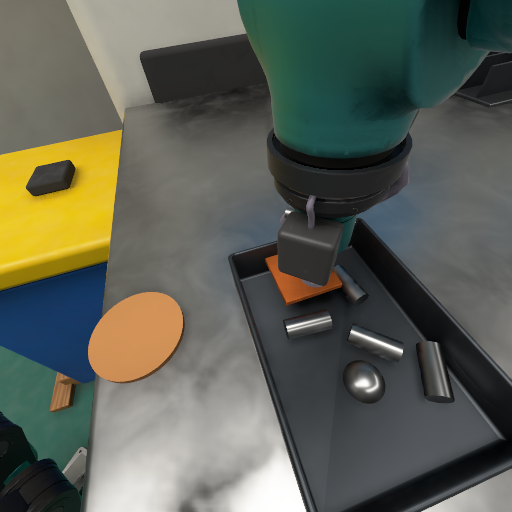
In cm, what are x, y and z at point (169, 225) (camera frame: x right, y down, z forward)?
(-10.7, -3.8, 31.5)

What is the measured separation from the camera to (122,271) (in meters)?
0.272

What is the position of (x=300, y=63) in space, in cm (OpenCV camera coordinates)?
(1.5, -6.4, 8.4)

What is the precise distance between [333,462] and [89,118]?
6.106 ft

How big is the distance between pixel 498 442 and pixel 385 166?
0.179 meters

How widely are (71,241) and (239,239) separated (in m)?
0.486

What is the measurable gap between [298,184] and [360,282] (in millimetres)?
150

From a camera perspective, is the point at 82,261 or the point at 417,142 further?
the point at 82,261

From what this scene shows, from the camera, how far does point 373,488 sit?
143 millimetres

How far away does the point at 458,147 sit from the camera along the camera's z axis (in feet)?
1.226

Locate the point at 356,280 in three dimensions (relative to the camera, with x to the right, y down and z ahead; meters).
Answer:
(0.093, 0.023, 0.234)

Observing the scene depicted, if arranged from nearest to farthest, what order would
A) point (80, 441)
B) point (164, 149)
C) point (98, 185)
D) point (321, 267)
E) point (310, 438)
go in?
point (321, 267) → point (310, 438) → point (164, 149) → point (98, 185) → point (80, 441)

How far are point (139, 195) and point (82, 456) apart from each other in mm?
990

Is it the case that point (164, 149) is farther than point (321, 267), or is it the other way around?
point (164, 149)

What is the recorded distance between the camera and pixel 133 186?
381mm

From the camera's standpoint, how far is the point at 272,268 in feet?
0.735

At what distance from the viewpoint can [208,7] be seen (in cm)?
53.3

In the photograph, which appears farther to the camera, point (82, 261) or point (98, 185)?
point (98, 185)

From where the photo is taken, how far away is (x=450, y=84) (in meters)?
0.084

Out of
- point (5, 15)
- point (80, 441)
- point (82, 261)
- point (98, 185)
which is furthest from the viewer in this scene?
point (5, 15)

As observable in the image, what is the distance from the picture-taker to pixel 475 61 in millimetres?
85

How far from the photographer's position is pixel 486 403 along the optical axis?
0.158 metres

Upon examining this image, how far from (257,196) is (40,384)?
4.213 feet
